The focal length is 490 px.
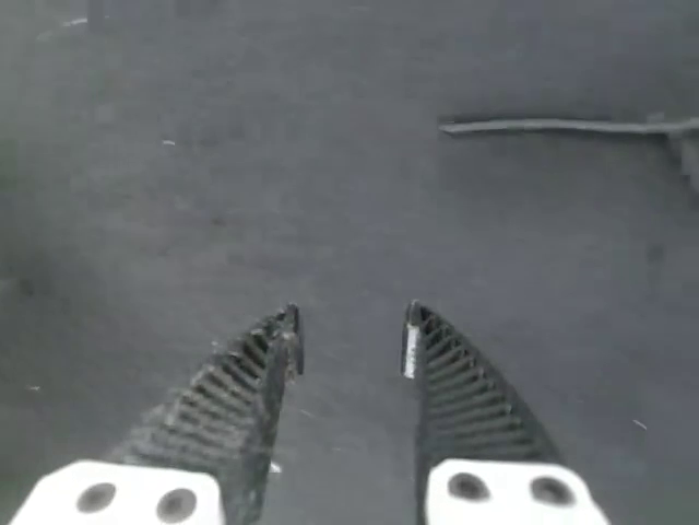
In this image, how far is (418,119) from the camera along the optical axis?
0.173 metres

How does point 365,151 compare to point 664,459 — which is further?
point 664,459

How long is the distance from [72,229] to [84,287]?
0.082 feet

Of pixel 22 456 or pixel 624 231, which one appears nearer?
pixel 624 231

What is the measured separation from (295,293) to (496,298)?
8.0 centimetres

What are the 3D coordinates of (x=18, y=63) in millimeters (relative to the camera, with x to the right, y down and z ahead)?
(-113, -66, 171)

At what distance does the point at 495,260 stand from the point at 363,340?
0.203 feet

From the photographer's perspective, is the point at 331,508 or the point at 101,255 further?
the point at 331,508

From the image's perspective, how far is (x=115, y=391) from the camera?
0.724ft

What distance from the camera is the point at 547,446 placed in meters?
0.085

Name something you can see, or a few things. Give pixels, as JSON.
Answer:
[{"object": "cable", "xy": [569, 128]}]

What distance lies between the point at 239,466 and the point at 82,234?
0.147m

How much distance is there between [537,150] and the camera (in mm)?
175

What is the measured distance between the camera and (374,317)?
0.201m

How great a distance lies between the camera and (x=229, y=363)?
0.104 metres

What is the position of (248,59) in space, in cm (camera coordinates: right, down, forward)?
(-3.2, -6.6, 16.9)

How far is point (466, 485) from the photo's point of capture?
7.7cm

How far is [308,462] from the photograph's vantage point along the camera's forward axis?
0.228m
